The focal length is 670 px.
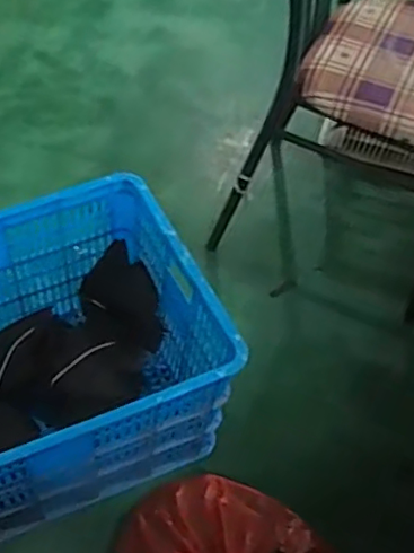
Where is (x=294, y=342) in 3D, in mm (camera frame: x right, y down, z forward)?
(182, 144, 1468)

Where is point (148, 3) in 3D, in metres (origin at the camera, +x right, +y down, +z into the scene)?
(-0.183, -0.797, 2.037)

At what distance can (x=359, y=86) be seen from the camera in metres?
1.181

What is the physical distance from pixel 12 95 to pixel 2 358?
85.3 cm

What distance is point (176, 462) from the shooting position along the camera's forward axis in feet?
3.898

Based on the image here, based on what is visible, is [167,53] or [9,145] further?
[167,53]

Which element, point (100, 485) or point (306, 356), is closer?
point (100, 485)

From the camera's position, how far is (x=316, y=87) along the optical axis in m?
1.210

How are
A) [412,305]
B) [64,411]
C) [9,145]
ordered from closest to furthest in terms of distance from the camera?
1. [64,411]
2. [412,305]
3. [9,145]

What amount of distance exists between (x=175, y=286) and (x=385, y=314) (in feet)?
1.690

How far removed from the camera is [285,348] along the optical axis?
4.818ft

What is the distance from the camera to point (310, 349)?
4.806 ft

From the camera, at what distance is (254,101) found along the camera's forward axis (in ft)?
5.968

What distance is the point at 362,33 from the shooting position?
4.165ft

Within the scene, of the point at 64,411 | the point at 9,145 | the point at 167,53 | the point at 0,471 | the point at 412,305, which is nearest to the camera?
the point at 0,471

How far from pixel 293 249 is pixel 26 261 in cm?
61.2

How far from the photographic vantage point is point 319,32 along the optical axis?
1.269 meters

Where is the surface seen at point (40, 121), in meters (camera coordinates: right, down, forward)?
(-0.435, -0.401, 1.720)

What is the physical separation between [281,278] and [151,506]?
0.589 m

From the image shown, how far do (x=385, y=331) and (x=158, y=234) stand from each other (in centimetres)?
56.6

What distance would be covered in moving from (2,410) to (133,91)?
97.2 centimetres

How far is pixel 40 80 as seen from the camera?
5.942 feet

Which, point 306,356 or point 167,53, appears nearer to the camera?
point 306,356
